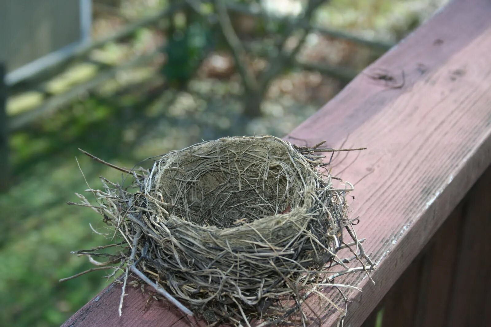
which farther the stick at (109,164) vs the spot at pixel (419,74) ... The spot at pixel (419,74)
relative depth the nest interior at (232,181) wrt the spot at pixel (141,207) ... 76 mm
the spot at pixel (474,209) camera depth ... 607 mm
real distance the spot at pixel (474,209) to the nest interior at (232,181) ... 206 mm
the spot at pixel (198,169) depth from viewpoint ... 495 mm
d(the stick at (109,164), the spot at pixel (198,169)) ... 59 mm
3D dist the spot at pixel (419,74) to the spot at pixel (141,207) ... 235 mm
